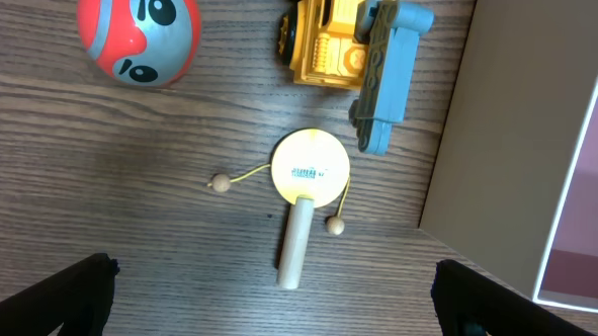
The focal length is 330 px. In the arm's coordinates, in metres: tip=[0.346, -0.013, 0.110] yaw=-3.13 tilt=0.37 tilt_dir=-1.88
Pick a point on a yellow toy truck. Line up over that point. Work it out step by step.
Yellow toy truck: pixel (322, 52)
Going straight down, the gripper lands at: (252, 186)
Offset right in the picture ≈ 0.030 m
Offset up in the picture ≈ 0.076 m
Picture right, in the arm's axes = (cos(yaw), sin(yaw)) = (cos(-3.13), sin(-3.13)) = (-1.000, -0.012)
Picture up, in the arm's axes = (-sin(yaw), cos(yaw)) = (0.012, -1.000)
Move = offset right × picture right + offset up × picture up = 0.030 × (-1.000, -0.012) + 0.076 × (0.012, -1.000) = (-0.029, -0.076) m
Goal = tip + move = (0.346, -0.013) + (-0.029, -0.076) = (0.317, -0.089) m
Distance to move = √((-0.029)² + (-0.076)²) = 0.081 m
Lined up before the move (within 0.02 m)? 0.081 ≥ 0.02, so no
